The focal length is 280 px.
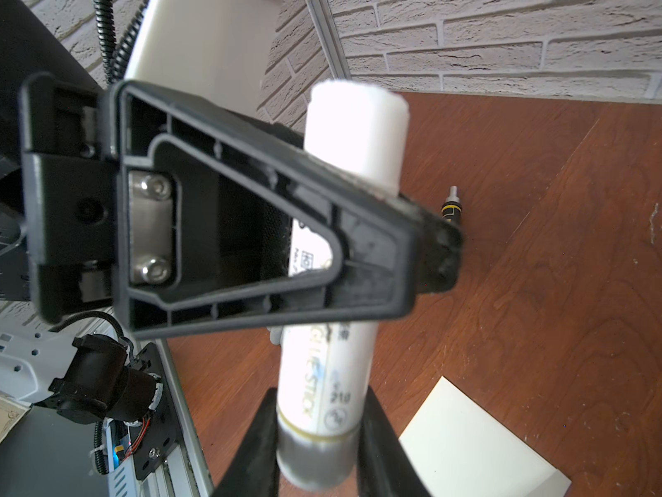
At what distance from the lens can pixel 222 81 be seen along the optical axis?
0.344 feet

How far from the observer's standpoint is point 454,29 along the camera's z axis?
519mm

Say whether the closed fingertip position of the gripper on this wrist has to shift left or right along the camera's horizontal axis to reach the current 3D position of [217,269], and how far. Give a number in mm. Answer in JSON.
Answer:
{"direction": "left", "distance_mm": 29}

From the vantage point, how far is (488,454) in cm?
25.4

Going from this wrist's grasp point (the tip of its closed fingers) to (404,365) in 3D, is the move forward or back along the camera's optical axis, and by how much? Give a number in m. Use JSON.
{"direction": "forward", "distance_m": 0.227}

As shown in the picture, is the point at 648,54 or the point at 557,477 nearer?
the point at 557,477

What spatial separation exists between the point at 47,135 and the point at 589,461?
368 mm

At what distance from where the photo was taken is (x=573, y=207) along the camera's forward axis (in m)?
0.348

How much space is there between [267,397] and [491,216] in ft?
1.273

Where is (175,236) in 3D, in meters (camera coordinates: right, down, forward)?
(-0.045, -0.003, 0.077)

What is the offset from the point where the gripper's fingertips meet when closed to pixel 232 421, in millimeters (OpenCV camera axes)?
(-124, 163, 270)

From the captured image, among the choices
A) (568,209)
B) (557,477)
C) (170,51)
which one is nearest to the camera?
(170,51)

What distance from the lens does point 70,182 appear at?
0.069 meters

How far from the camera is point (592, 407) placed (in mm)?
247

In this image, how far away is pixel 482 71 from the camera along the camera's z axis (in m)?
0.535

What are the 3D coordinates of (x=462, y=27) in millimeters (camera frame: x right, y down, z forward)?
(236, -374, 507)

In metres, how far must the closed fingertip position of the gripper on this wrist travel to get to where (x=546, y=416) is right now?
0.264

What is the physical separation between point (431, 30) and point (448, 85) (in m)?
0.106

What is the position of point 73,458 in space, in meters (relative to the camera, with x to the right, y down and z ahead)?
(-0.407, 0.311, 0.427)

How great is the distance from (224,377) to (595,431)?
16.11 inches

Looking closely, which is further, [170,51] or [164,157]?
[170,51]

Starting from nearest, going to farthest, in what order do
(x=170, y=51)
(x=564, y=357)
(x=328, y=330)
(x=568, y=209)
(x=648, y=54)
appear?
(x=328, y=330), (x=170, y=51), (x=564, y=357), (x=568, y=209), (x=648, y=54)

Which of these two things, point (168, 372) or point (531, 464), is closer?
point (531, 464)

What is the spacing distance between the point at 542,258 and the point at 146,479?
55.4 cm

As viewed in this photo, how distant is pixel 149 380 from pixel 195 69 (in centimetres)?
45.6

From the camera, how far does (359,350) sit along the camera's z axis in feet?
0.217

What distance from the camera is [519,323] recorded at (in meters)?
0.302
